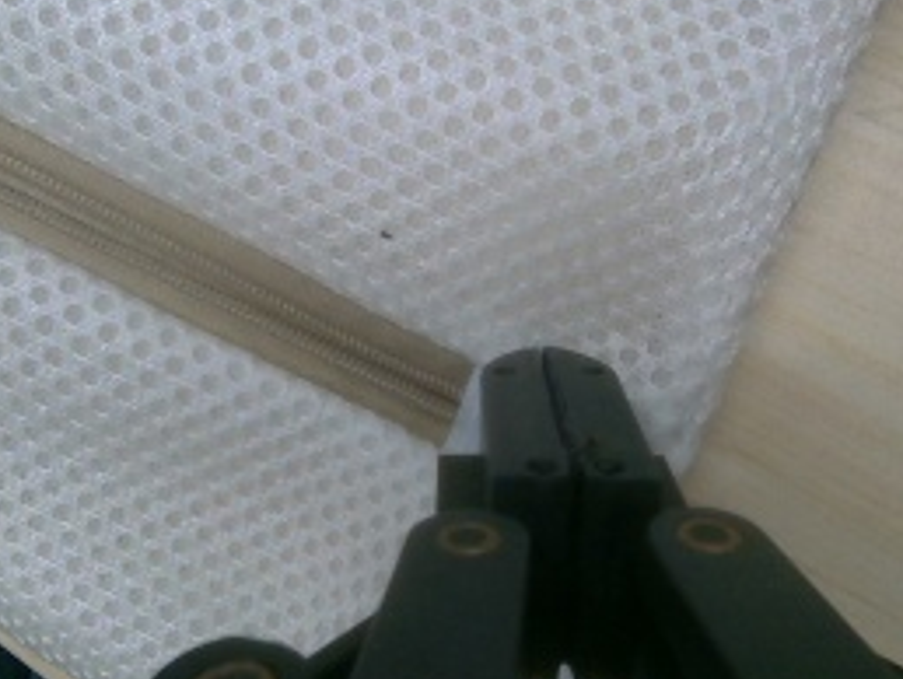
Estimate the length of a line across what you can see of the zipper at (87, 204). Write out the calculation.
Actual size: about 1.7 cm
Opposite edges: (61, 255), (105, 171)
Size in the image = sqrt((105 - 61)^2 + (255 - 171)^2) = 95 px
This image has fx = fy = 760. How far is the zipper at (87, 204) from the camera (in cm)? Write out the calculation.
Distance from the camera = focal length * actual size / size in the image = 760 * 1.7 / 95 = 13.6 cm
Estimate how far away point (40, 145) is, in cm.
13.6
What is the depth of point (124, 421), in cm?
13.6
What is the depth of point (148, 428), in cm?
13.6
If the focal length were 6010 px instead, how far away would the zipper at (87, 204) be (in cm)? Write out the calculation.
Distance from the camera = focal length * actual size / size in the image = 6010 * 1.7 / 95 = 107.5 cm
